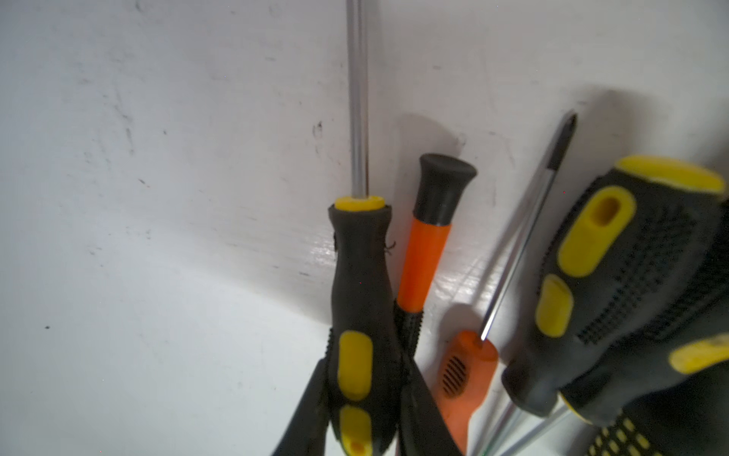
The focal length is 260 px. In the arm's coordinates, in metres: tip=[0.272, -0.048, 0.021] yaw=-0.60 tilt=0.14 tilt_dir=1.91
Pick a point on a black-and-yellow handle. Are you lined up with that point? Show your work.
Black-and-yellow handle: at (365, 353)
Going straight down, the gripper lands at: (362, 368)
Gap right in the picture ≈ 0.002 m
Gap up in the picture ≈ 0.021 m
Picture right, in the arm's axes = (cos(yaw), sin(yaw)) = (cos(-0.60), sin(-0.60)) = (0.825, -0.565)
Picture up, in the arm's axes = (-sin(yaw), cos(yaw)) = (0.565, 0.825)
Move = gap right × picture right + gap up × picture up = 0.002 × (0.825, -0.565) + 0.021 × (0.565, 0.825) = (0.014, 0.016) m
Target = tip + move = (0.272, -0.048) + (0.014, 0.016) = (0.286, -0.032) m
Length of the move = √(0.014² + 0.016²) = 0.021 m
Lined up (within 0.02 m)? 0.021 ≥ 0.02, so no
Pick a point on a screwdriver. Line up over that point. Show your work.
Screwdriver: at (469, 363)
Going straight down, the gripper lands at: (362, 368)
Gap right in the picture ≈ 0.037 m
Gap up in the picture ≈ 0.007 m
Picture right, in the arm's axes = (cos(yaw), sin(yaw)) = (cos(-0.60), sin(-0.60)) = (0.825, -0.565)
Picture up, in the arm's axes = (-sin(yaw), cos(yaw)) = (0.565, 0.825)
Move = gap right × picture right + gap up × picture up = 0.037 × (0.825, -0.565) + 0.007 × (0.565, 0.825) = (0.034, -0.015) m
Target = tip + move = (0.272, -0.048) + (0.034, -0.015) = (0.306, -0.063) m
Length of the move = √(0.034² + (-0.015)²) = 0.037 m
Lined up before the move (within 0.02 m)? 0.037 ≥ 0.02, so no
